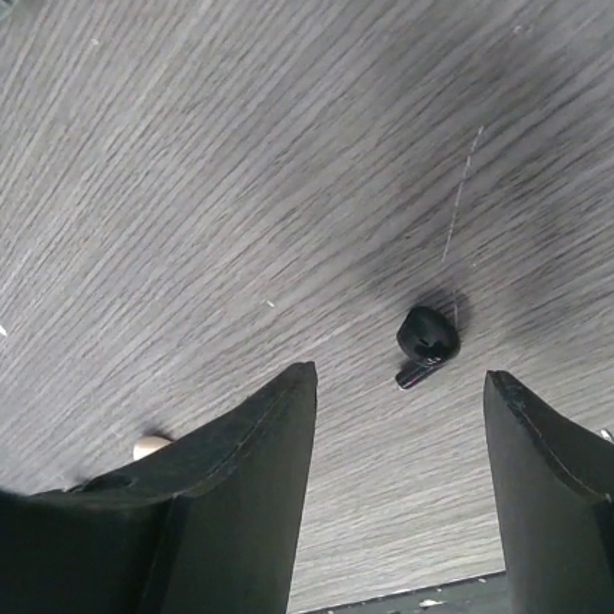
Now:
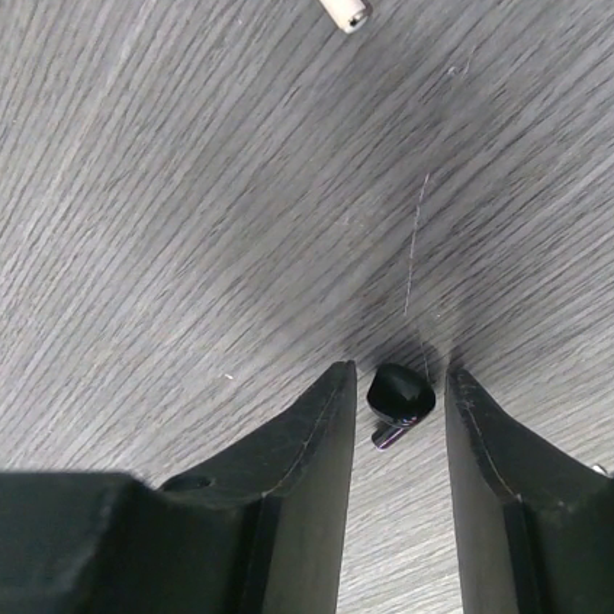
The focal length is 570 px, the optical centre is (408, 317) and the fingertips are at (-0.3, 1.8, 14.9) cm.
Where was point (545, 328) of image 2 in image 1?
[572, 288]
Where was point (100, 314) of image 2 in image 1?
[161, 231]
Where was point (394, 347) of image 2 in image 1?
[428, 291]
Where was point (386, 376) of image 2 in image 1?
[418, 319]
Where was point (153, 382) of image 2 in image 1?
[199, 302]
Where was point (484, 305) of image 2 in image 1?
[517, 259]
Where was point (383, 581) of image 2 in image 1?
[387, 523]
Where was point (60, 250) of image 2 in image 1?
[134, 165]
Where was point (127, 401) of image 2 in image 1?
[173, 318]
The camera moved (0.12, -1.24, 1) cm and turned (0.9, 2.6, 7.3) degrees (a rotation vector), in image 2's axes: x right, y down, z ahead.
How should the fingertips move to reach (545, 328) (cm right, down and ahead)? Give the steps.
Match in image 1: (572, 288)
Lens distortion: small
Corrected for the turn = (572, 288) rotated by (-0.9, -2.6, -7.3) degrees = (540, 279)
Disparity in y = 279 - 328 = -49 px
Pixels from centre = 279 - 317 = -38 px
Depth = (focal length * move down - pixels from centre * move ahead) / disparity = (570 * (-1.24) - (-38) * 1) / (-49) = (-706.8 - (-38)) / (-49) = -668.8 / (-49) = 13.6 cm
Right of the camera = (x - centre x) * depth / focal length = (545 - 408) * 13.6 / 570 = 3.3 cm
Down from the camera = (y - centre y) * depth / focal length = (328 - 317) * 13.6 / 570 = 0.3 cm
From the fingertips = (right, down, depth) - fingertips = (3.3, 0.3, 13.6) - (-0.3, 1.8, 14.9) = (3.6, -1.5, -1.3) cm
Between the fingers? no
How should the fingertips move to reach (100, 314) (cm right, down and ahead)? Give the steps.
Match in image 1: (161, 231)
Lens distortion: small
Corrected for the turn = (161, 231) rotated by (-0.9, -2.6, -7.3) degrees = (122, 273)
Disparity in y = 273 - 314 = -41 px
Pixels from centre = 273 - 317 = -44 px
Depth = (focal length * move down - pixels from centre * move ahead) / disparity = (570 * (-1.24) - (-44) * 1) / (-41) = (-706.8 - (-44)) / (-41) = -662.8 / (-41) = 16.2 cm
Right of the camera = (x - centre x) * depth / focal length = (100 - 408) * 16.2 / 570 = -8.8 cm
Down from the camera = (y - centre y) * depth / focal length = (314 - 317) * 16.2 / 570 = -0.1 cm
From the fingertips = (right, down, depth) - fingertips = (-8.8, -0.1, 16.2) - (-0.3, 1.8, 14.9) = (-8.5, -1.9, 1.3) cm
Between the fingers? no
